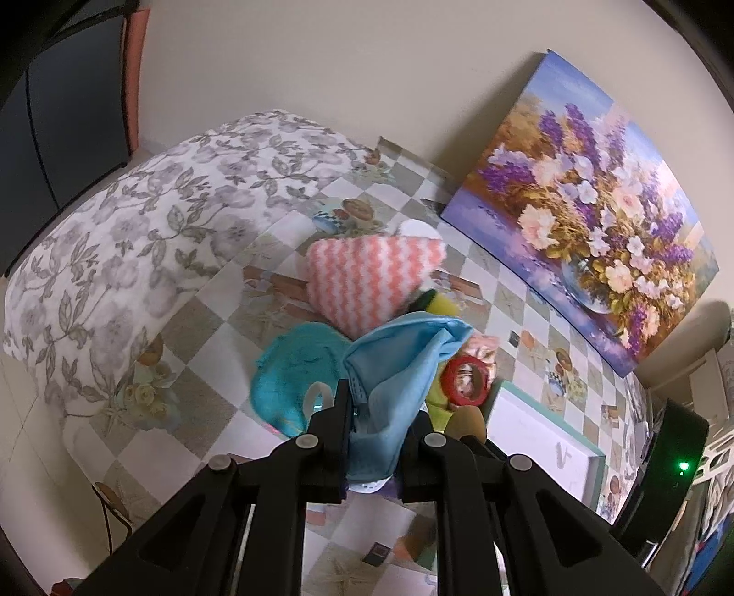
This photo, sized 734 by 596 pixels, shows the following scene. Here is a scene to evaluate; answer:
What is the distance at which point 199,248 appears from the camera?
0.283m

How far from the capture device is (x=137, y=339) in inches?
8.35

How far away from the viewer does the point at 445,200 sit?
1.565 feet

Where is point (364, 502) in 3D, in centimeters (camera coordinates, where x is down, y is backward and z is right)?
(17.1, -21.6, -0.1)

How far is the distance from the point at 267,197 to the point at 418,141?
32.7 centimetres

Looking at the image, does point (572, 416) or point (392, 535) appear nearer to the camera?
point (392, 535)

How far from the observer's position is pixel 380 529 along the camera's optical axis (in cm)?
20.6

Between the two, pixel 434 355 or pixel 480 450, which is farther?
pixel 480 450

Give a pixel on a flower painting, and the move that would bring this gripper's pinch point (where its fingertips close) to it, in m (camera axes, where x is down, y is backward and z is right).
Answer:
(587, 238), offset (-0.168, -0.233, 0.386)

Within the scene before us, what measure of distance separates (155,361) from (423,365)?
0.819 feet

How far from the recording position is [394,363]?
113 millimetres

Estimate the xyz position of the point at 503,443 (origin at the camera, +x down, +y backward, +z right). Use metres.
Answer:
(0.155, -0.285, 0.167)

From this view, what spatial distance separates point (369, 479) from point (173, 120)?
1.095m

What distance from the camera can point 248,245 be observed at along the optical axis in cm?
30.6

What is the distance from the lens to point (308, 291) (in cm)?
29.1

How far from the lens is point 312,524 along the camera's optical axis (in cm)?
19.3

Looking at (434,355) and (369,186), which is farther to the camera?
(369,186)

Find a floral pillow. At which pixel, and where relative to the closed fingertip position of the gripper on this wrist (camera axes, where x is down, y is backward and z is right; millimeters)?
[137, 229], offset (-146, -132, -294)

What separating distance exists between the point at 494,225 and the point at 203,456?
508mm
